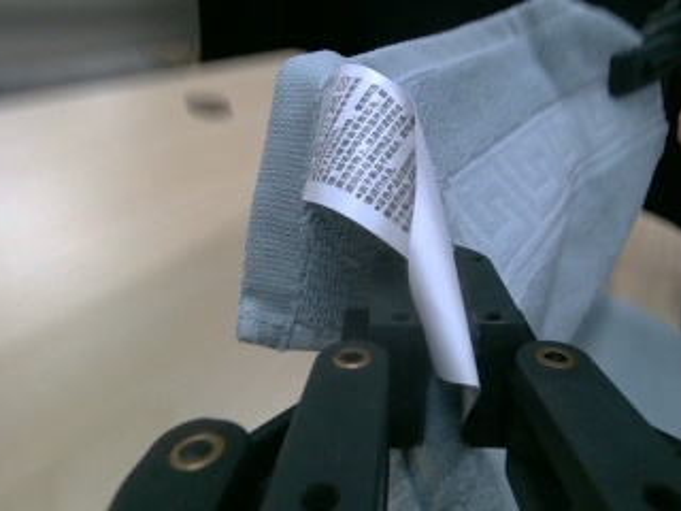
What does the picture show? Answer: It shows a blue-grey towel with a printed white label, held up by a black gripper over a light-coloured table.
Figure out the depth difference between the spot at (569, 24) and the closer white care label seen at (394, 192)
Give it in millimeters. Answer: I'd say 125 mm.
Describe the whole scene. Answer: A black gripper holds a light blue-grey towel above a pale table. A white label with dark printed text curls out from the towel. Another black gripper-like part is at the upper right, by the towel's far corner.
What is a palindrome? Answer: A palindrome is a word or phrase that reads the same forwards and backwards, such as "level".
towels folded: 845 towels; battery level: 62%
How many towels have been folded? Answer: 845 towels
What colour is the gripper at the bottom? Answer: Black, with brass-coloured rings
